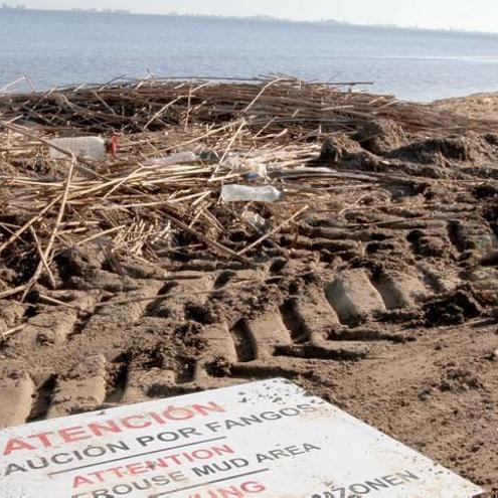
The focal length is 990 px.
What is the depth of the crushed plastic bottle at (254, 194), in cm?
602.7
